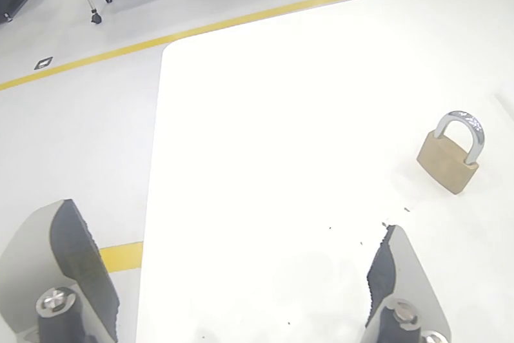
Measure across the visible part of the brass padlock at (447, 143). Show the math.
Physical span ~ 4.2 cm
Edge pixels: (430, 132), (478, 165)
Apparent span = sqrt((478 - 430)**2 + (165 - 132)**2) = 58 px
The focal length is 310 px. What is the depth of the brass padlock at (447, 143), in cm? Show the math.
Distance from the camera = focal length * physical span / apparent span = 310 * 4.2 / 58 = 22.4 cm
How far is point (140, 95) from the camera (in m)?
1.669
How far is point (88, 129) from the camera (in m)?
1.589
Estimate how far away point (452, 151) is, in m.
0.232
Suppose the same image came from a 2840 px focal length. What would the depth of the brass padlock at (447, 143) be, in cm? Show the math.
Distance from the camera = focal length * physical span / apparent span = 2840 * 4.2 / 58 = 205.7 cm
